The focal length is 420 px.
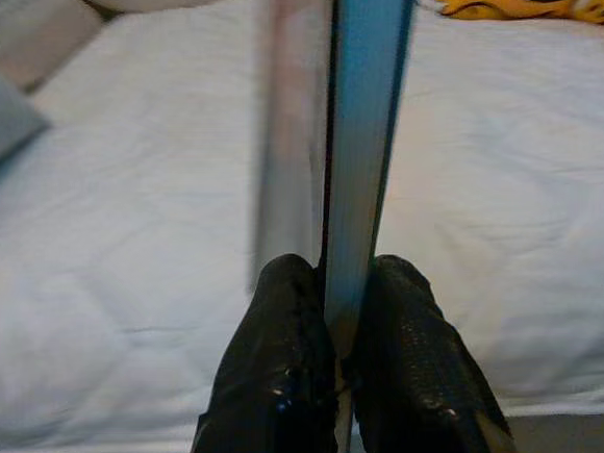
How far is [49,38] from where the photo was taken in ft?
3.00

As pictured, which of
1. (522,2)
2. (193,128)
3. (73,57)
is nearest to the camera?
(193,128)

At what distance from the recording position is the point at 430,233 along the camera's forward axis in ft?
1.23

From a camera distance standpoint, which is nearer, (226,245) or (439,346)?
(439,346)

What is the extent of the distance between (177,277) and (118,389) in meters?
0.10

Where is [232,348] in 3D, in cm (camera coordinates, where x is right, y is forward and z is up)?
(-1.1, 6.8, -2.0)

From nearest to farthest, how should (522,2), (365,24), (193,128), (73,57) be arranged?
(365,24)
(193,128)
(522,2)
(73,57)

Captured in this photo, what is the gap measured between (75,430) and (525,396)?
34.5cm

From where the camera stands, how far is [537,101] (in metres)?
0.52

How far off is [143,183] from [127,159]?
67mm

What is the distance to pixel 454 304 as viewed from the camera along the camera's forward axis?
1.098 ft

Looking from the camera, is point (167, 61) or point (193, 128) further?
point (167, 61)

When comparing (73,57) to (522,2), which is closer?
(522,2)

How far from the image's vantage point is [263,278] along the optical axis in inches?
3.23

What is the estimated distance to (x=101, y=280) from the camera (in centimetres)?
36.5

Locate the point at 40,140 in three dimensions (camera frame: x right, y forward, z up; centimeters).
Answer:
(-35.9, 57.8, 11.8)

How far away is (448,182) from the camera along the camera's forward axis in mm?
421

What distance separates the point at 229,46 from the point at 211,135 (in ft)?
1.25

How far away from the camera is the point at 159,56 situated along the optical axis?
33.18 inches

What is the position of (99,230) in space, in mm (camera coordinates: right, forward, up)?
(-197, 411, -5)

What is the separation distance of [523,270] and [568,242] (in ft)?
0.16

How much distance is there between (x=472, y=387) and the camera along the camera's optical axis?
0.199 ft

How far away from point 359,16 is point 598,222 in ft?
1.30
